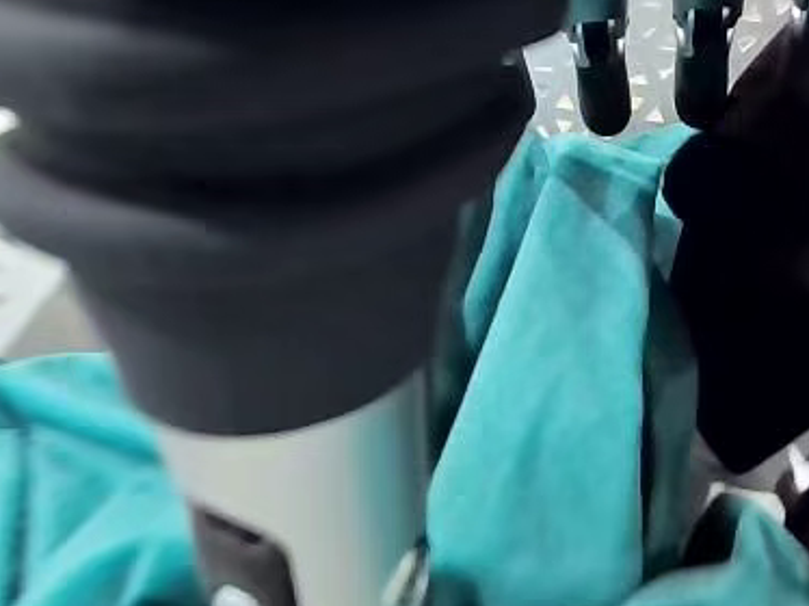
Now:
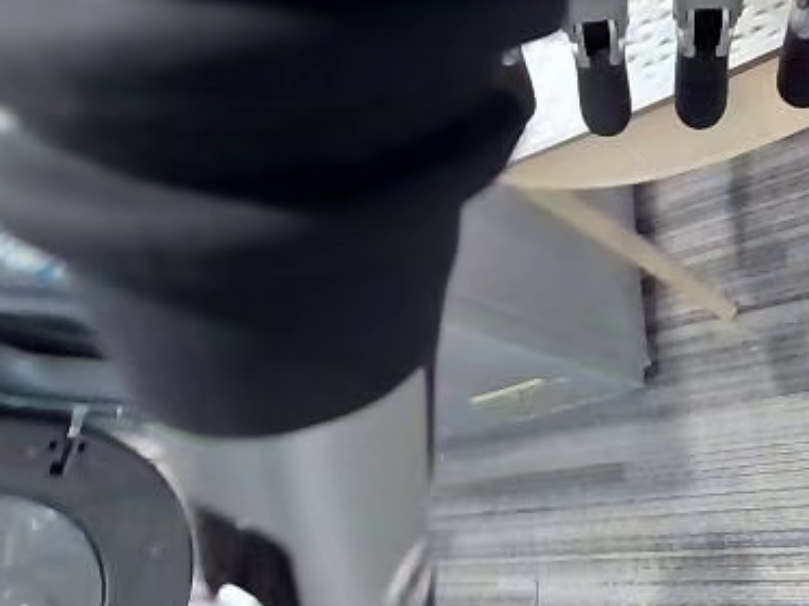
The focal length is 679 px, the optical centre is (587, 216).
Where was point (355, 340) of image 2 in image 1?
on the gripper
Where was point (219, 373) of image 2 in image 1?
on the gripper
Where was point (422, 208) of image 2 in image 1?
on the gripper
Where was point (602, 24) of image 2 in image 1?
on the gripper
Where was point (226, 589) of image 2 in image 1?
on the gripper
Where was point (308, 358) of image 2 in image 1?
on the gripper
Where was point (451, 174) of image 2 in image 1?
on the gripper
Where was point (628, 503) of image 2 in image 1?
out of view
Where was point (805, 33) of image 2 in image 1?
on the gripper
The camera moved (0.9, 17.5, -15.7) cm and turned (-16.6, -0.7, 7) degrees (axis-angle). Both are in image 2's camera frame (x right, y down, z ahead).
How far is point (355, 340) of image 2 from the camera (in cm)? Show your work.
Match in image 1: it moves with the camera, so can't triangulate
Estimated depth: about 6.8 cm
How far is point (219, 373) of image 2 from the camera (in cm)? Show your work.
Match in image 1: it moves with the camera, so can't triangulate
Estimated depth: about 6.5 cm
